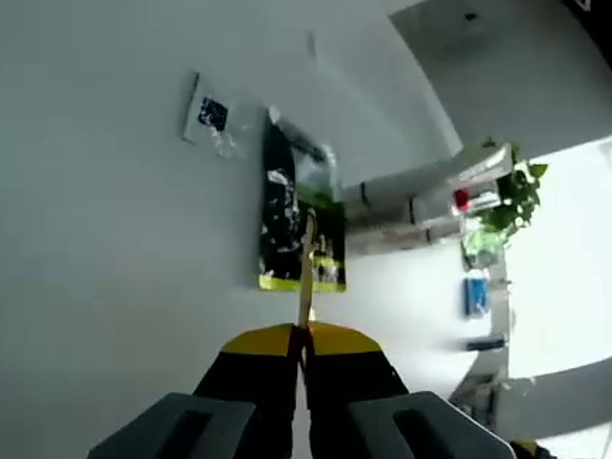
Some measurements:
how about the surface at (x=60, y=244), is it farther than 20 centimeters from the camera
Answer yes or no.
No

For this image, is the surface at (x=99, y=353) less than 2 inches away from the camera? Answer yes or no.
No

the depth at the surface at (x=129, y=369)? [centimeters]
Approximately 13.1 centimeters

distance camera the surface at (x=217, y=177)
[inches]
Approximately 7.9 inches

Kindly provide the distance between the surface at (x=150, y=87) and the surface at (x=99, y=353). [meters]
Approximately 0.164 meters

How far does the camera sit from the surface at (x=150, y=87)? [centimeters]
Approximately 16.2 centimeters

